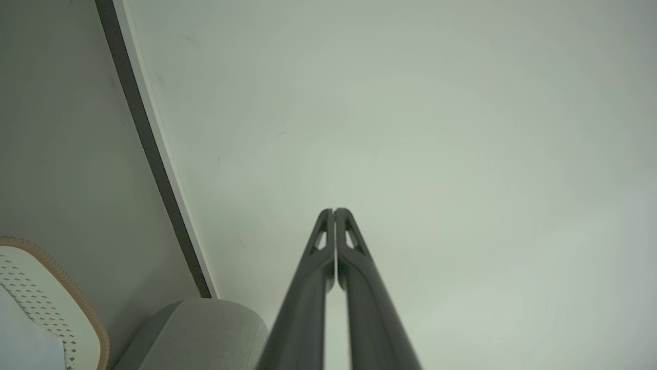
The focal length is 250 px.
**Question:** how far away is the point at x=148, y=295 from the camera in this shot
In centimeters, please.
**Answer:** 67.9cm

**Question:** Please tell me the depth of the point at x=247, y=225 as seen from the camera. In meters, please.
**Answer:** 0.777m

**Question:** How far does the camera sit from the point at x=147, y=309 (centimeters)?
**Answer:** 67.2cm

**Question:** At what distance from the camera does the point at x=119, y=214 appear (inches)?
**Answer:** 23.1in

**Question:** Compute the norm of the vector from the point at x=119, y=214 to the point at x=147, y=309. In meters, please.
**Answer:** 0.282m

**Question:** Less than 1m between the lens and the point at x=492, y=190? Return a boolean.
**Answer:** true

